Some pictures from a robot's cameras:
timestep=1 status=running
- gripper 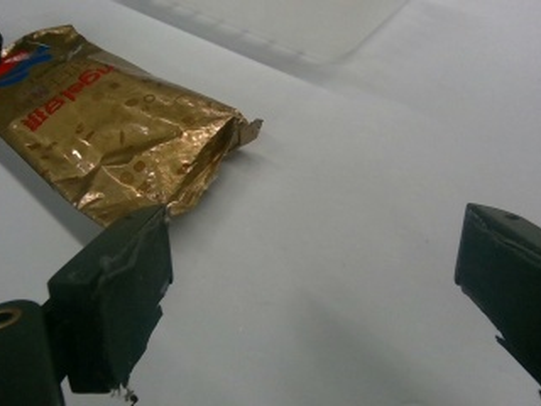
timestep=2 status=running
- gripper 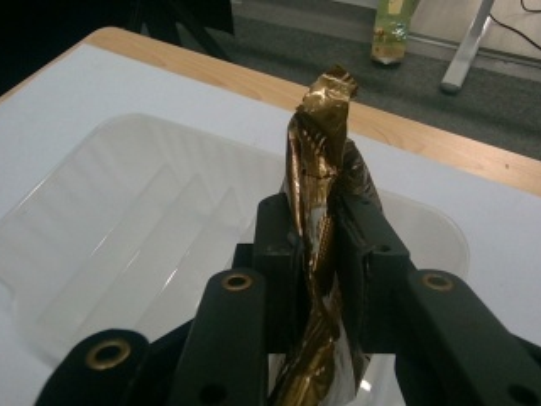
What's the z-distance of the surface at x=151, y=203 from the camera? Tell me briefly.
About 10.0 in from the camera.

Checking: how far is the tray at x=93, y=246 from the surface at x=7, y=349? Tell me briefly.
That's roughly 3.9 in.

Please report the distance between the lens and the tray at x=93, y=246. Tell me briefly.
It's 9.5 in away.

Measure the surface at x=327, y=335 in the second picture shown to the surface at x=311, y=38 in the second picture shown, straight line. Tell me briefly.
The distance is about 66.4 in.

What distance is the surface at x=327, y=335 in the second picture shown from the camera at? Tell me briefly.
I'd say 3.4 in.

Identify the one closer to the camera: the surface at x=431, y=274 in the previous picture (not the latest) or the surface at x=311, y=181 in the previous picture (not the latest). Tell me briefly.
The surface at x=431, y=274 in the previous picture (not the latest).

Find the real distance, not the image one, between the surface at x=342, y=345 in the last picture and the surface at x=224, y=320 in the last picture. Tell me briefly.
~1.5 in

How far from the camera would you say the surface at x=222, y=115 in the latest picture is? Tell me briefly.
Close to 14.8 in.

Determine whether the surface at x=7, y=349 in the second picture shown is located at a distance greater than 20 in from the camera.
nope

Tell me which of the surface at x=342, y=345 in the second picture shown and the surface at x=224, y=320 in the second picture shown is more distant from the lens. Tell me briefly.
That would be the surface at x=342, y=345 in the second picture shown.

